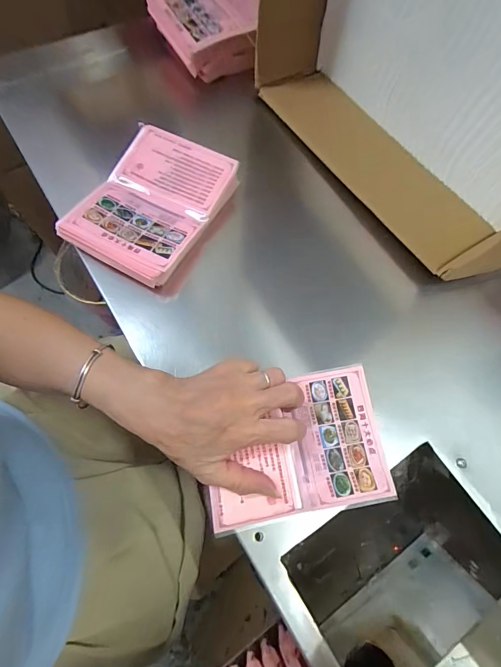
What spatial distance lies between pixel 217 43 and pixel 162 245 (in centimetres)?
29.8

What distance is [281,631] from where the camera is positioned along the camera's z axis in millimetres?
348

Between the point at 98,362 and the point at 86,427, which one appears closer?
the point at 98,362

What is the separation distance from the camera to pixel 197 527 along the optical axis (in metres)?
0.477

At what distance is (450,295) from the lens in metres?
0.419

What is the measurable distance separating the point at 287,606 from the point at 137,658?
263 mm

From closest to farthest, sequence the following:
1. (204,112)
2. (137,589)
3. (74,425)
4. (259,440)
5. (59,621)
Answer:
1. (259,440)
2. (59,621)
3. (137,589)
4. (74,425)
5. (204,112)

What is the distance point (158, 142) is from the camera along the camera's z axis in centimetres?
40.0

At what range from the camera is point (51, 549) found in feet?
1.135

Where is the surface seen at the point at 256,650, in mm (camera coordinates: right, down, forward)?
(6, 314, 343)

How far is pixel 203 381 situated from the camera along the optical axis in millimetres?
299

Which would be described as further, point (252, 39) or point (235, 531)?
point (252, 39)

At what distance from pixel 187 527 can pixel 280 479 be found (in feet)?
0.805

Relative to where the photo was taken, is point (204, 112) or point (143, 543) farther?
point (204, 112)

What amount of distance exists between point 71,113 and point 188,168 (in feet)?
1.671

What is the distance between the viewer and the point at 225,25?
0.449m

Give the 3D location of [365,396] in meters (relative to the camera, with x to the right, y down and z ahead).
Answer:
(0.112, 0.061, 0.337)

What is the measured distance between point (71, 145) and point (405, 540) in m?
0.971

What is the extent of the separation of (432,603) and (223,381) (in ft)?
1.209

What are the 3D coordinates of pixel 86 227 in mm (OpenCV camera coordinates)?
(-170, -110, 357)

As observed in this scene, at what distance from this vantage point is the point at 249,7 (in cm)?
47.9

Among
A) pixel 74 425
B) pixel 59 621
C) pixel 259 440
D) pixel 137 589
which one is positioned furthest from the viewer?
pixel 74 425

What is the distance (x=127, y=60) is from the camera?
1.835 feet
